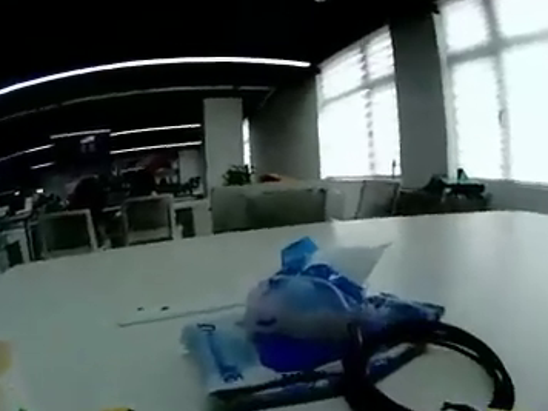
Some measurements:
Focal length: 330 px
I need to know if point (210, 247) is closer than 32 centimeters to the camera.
No

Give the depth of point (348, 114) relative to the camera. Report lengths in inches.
Around 167.1 inches

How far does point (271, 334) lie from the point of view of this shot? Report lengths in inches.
Around 10.4 inches

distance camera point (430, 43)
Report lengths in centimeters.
Around 267.4 centimeters

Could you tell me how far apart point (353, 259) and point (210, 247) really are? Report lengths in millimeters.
Around 535 millimeters

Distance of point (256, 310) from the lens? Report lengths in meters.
Around 0.270 meters

